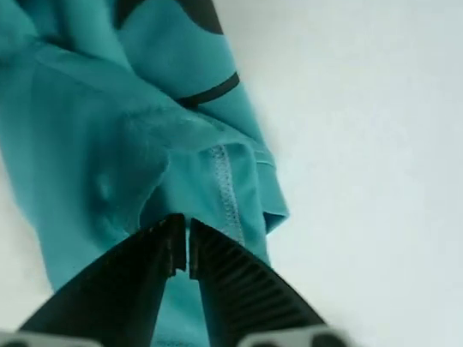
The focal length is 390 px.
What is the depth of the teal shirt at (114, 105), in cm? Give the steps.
Real span ~ 8.8 cm
Opposite edges: (1, 149), (233, 61)
Apparent span = sqrt((233 - 1)**2 + (149 - 61)**2) = 248 px
Depth = focal length * real span / apparent span = 390 * 8.8 / 248 = 13.8 cm
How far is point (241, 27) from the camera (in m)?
0.153
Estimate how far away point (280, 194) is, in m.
0.175
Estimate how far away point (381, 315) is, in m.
0.218
